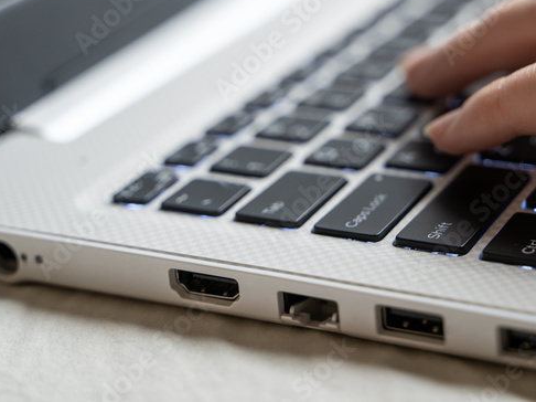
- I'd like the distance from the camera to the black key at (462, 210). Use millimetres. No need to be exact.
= 302
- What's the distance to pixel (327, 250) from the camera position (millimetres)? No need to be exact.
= 296
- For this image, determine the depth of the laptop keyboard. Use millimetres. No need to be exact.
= 337
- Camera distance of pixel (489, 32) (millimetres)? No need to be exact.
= 345
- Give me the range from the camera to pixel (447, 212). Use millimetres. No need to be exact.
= 302
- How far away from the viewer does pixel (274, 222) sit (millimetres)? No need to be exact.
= 305
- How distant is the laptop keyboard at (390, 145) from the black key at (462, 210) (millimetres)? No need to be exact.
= 40
